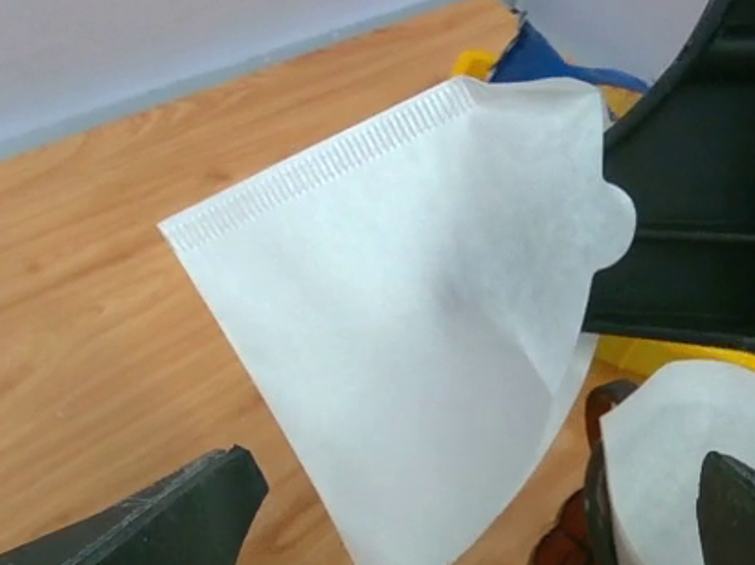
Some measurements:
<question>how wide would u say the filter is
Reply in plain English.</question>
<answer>The breadth of the filter is about 10.3 centimetres.</answer>
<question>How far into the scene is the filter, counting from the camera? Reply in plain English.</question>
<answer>Along the camera's viewing axis, the filter is 19.8 centimetres out.</answer>
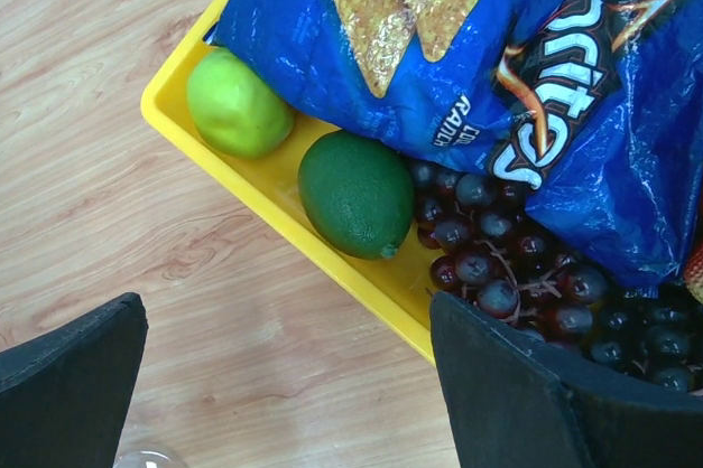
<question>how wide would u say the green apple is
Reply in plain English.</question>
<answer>The breadth of the green apple is about 7.0 centimetres.</answer>
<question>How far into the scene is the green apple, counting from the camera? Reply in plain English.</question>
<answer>Along the camera's viewing axis, the green apple is 29.1 centimetres out.</answer>
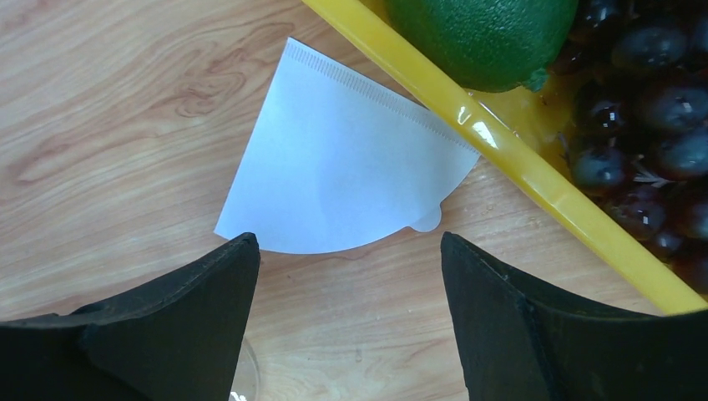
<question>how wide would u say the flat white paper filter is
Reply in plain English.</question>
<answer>The breadth of the flat white paper filter is about 11.1 centimetres.</answer>
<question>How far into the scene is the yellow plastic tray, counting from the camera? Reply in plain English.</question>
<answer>Along the camera's viewing axis, the yellow plastic tray is 12.1 centimetres out.</answer>
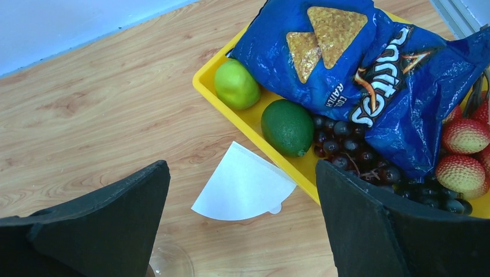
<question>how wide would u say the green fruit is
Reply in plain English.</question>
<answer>The breadth of the green fruit is about 7.1 centimetres.</answer>
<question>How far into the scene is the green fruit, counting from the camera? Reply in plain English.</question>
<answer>Along the camera's viewing axis, the green fruit is 33.7 centimetres out.</answer>
